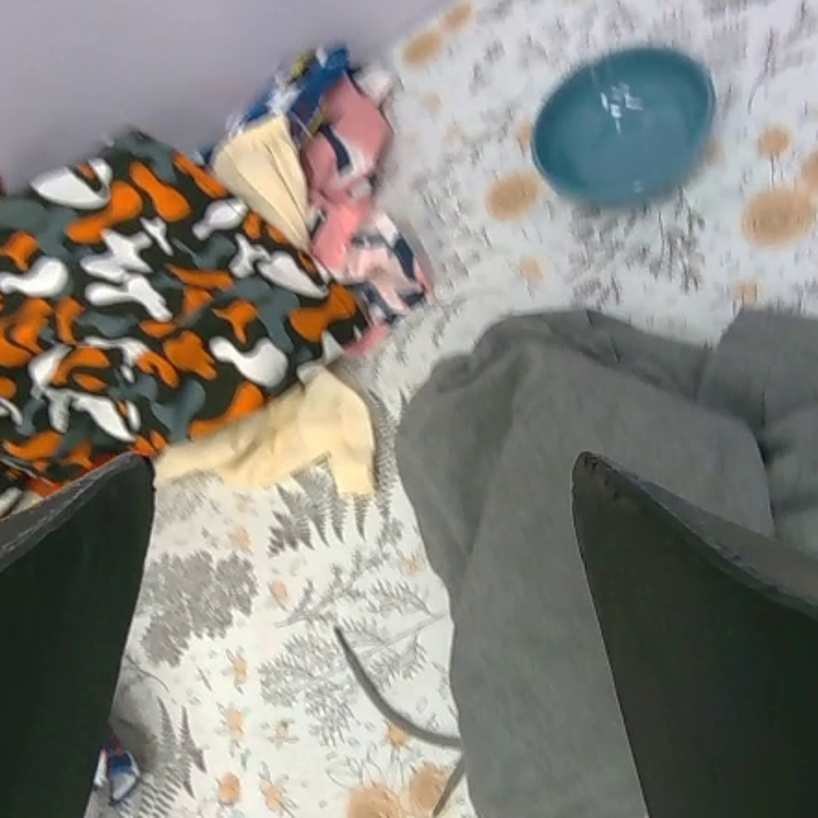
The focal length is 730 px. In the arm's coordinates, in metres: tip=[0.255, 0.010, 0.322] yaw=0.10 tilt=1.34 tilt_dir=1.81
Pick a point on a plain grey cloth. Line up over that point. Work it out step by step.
Plain grey cloth: pixel (805, 430)
Where the gripper would land: (671, 621)
Gap right in the picture ≈ 0.086 m
Gap up in the picture ≈ 0.090 m
Picture right, in the arm's axes = (cos(yaw), sin(yaw)) = (cos(0.10), sin(0.10)) = (0.995, 0.100)
Picture up, in the arm's axes = (-sin(yaw), cos(yaw)) = (-0.100, 0.995)
Move = gap right · picture right + gap up · picture up = 0.086 · (0.995, 0.100) + 0.090 · (-0.100, 0.995) = (0.077, 0.098) m
New position = tip + move = (0.255, 0.010) + (0.077, 0.098) = (0.332, 0.108) m
Length of the move = √(0.077² + 0.098²) = 0.125 m
Lined up to begin with (within 0.02 m)? 0.125 ≥ 0.02, so no
